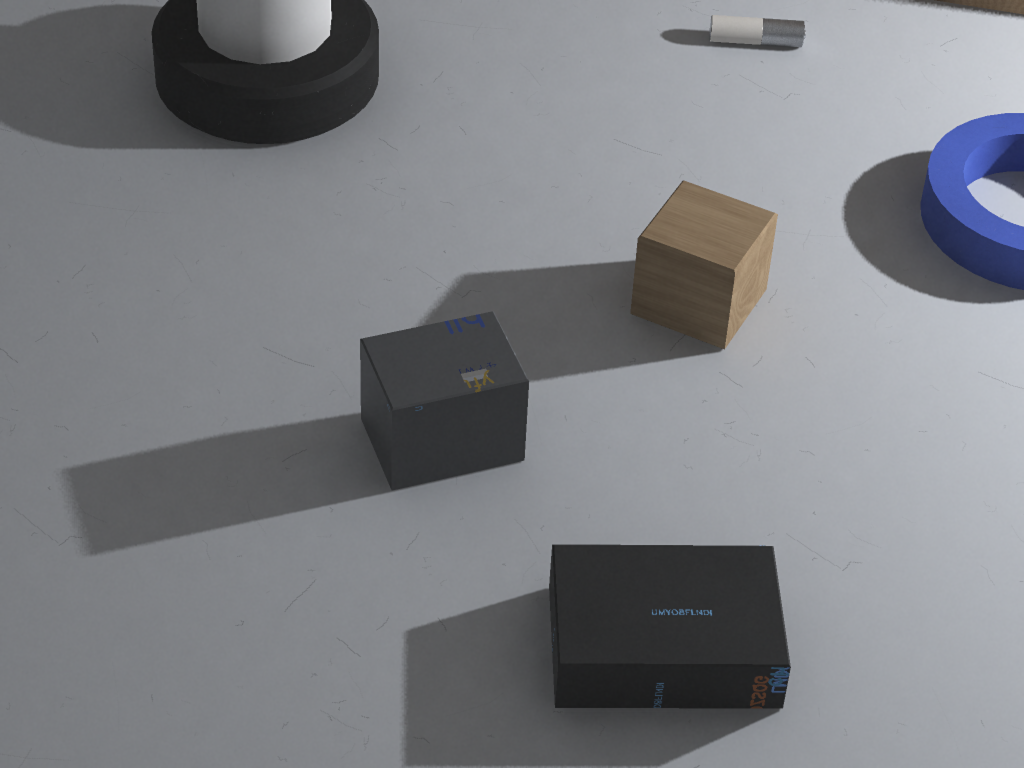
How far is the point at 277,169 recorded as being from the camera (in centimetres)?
115.5

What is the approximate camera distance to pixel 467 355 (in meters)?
0.989

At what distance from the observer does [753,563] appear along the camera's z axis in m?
0.939

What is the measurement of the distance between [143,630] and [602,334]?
0.267 metres

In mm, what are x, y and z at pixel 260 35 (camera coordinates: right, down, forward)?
(-125, -173, 1147)

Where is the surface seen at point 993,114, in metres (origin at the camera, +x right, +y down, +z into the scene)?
(0.252, -0.141, 1.210)

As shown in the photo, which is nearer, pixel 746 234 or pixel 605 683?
pixel 605 683

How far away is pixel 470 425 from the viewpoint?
3.235 ft

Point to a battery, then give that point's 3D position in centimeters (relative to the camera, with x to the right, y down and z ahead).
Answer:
(757, 31), at (13.2, -18.9, 123.7)

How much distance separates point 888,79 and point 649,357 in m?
0.261

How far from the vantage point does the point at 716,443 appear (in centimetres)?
102.7

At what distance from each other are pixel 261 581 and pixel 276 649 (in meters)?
0.037

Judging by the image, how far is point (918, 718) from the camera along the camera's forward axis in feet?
3.016

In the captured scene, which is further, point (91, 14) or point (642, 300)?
point (91, 14)

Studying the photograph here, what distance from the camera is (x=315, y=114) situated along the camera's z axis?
1.160 meters

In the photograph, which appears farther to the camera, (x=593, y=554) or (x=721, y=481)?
(x=721, y=481)

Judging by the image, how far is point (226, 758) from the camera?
35.14 inches

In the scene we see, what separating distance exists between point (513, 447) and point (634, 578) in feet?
0.336
